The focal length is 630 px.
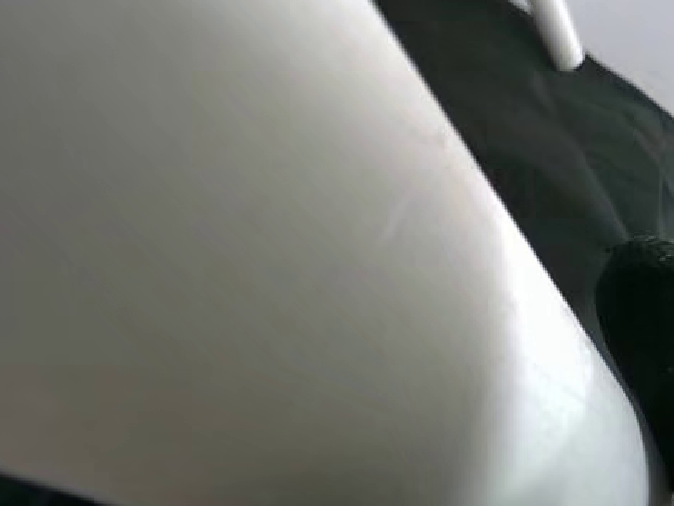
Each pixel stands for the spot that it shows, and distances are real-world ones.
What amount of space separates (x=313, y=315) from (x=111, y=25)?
2.5 centimetres

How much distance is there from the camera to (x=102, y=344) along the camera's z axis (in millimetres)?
46

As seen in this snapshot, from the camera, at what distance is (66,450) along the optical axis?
5.0 centimetres

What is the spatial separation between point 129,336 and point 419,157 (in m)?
0.029

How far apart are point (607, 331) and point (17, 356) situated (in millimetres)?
72

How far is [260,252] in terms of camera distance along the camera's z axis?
0.047 meters

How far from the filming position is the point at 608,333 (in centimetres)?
8.3

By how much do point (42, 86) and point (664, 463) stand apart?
7.2 cm

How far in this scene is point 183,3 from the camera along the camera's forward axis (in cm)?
4.4

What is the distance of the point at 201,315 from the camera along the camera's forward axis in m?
0.046

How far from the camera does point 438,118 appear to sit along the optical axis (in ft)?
0.204

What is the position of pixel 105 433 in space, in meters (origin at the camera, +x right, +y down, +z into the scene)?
(-0.018, 0.014, 0.049)

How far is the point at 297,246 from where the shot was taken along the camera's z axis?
4.8 cm

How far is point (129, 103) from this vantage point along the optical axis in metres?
0.043

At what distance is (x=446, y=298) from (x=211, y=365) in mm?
21

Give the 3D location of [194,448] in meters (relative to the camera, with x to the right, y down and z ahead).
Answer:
(-0.011, 0.016, 0.051)

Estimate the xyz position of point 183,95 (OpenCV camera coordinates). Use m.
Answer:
(-0.011, -0.011, 0.044)
